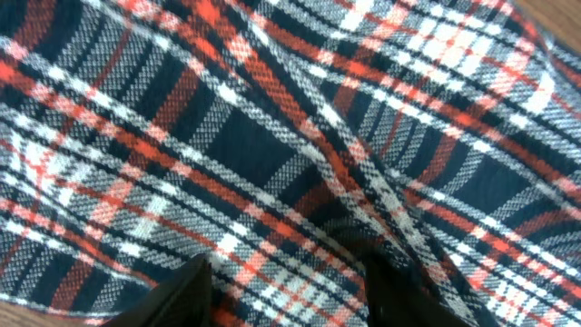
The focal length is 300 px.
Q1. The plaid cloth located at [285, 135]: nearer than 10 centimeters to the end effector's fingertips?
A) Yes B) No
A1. A

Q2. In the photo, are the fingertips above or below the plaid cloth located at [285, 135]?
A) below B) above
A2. A

